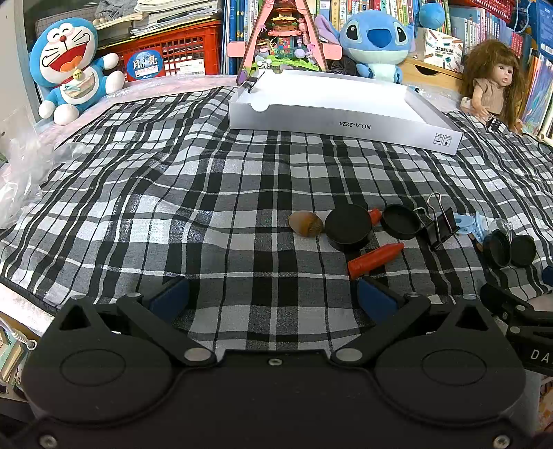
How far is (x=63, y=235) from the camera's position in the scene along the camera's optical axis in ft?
0.558

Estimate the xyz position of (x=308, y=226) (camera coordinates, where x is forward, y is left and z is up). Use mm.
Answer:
(173, -23, -6)

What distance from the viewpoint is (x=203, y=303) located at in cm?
14.1

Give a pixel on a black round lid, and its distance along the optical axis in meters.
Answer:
(348, 227), 0.171 meters

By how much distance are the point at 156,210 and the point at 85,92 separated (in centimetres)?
47.7

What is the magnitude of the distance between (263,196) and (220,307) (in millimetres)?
99

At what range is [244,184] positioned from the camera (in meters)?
0.221

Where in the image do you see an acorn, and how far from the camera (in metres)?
[306, 223], 0.173 metres

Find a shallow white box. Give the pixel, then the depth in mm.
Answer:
(346, 114), 261 mm

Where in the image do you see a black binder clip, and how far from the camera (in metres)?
(439, 224), 0.171 metres

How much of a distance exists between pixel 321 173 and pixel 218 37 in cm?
46.5

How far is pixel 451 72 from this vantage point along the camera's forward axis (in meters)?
0.464

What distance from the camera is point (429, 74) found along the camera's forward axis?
0.483 meters

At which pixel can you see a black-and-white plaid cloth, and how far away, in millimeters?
(173,207), 187 millimeters

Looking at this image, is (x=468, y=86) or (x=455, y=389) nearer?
(x=455, y=389)

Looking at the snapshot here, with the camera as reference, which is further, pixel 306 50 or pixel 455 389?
pixel 306 50

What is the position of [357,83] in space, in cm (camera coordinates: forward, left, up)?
(42.3, -15.7, 25.3)

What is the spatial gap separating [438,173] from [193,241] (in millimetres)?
256

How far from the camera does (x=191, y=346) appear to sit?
2.42 inches

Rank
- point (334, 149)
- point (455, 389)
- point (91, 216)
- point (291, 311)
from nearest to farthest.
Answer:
point (455, 389) → point (291, 311) → point (91, 216) → point (334, 149)

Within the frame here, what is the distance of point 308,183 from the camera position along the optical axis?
22.4 cm

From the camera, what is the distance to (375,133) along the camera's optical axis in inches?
10.69
